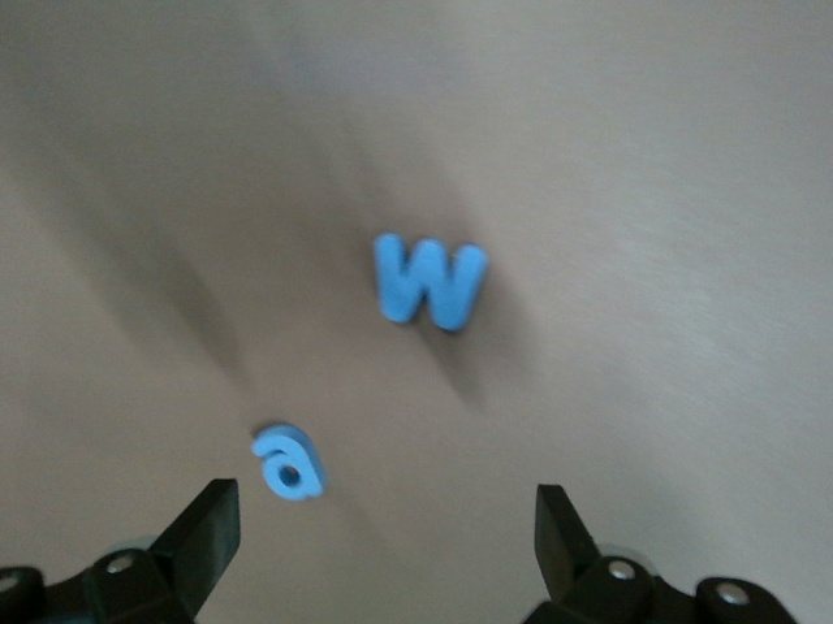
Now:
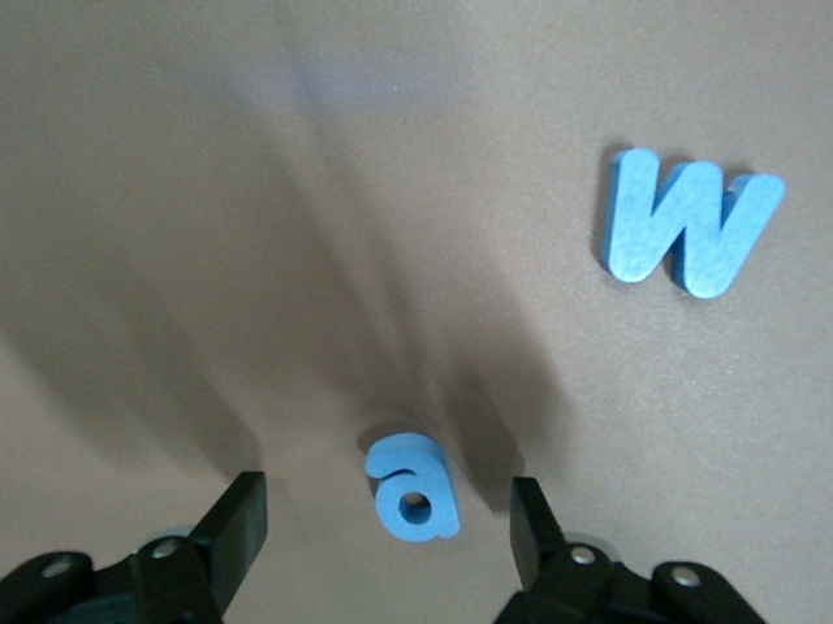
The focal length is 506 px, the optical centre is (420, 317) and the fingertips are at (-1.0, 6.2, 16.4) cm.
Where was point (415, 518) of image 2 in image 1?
[290, 482]
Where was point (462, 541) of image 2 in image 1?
[326, 499]
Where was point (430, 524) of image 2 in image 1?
[301, 487]
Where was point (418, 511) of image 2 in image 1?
[292, 478]
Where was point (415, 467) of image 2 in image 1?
[285, 449]
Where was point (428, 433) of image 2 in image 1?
[294, 424]
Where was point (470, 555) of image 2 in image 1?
[333, 510]
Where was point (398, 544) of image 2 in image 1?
[280, 500]
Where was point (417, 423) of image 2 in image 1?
[286, 418]
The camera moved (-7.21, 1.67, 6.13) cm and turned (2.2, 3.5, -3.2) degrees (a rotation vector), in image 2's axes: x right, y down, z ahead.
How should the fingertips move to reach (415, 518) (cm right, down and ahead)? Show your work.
Same point in image 1: (290, 482)
Lens distortion: small
Corrected for the turn = (290, 482) rotated by (-2.2, -3.5, 3.2) degrees = (245, 498)
Shift in x = 245 - 415 = -170 px
Pixels from centre = 245 - 420 = -175 px
Depth = (focal length × move right - pixels from centre × move ahead) / shift = (506 × (-7.21) - (-175) × 6.13) / (-170) = (-3648.26 - (-1072.75)) / (-170) = -2575.51 / (-170) = 15.2 cm
Right of the camera = (x - centre x) × depth / focal length = (415 - 420) × 15.2 / 506 = -0.2 cm
Down from the camera = (y - centre y) × depth / focal length = (518 - 317) × 15.2 / 506 = 6.0 cm
From the fingertips = (right, down, depth) - fingertips = (-0.2, 6.0, 15.2) - (-1.0, 6.2, 16.4) = (0.8, -0.2, -1.2) cm
Between the fingers? yes
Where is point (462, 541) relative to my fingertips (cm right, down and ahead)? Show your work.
Same point in image 1: (326, 499)
Lens distortion: small
Corrected for the turn = (326, 499) rotated by (-2.2, -3.5, 3.2) degrees = (281, 517)
Shift in x = 281 - 462 = -181 px
Pixels from centre = 281 - 420 = -139 px
Depth = (focal length × move right - pixels from centre × move ahead) / shift = (506 × (-7.21) - (-139) × 6.13) / (-181) = (-3648.26 - (-852.07)) / (-181) = -2796.19 / (-181) = 15.4 cm
Right of the camera = (x - centre x) × depth / focal length = (462 - 420) × 15.4 / 506 = 1.3 cm
Down from the camera = (y - centre y) × depth / focal length = (541 - 317) × 15.4 / 506 = 6.8 cm
From the fingertips = (right, down, depth) - fingertips = (1.3, 6.8, 15.4) - (-1.0, 6.2, 16.4) = (2.3, 0.6, -1.0) cm
Between the fingers? maybe
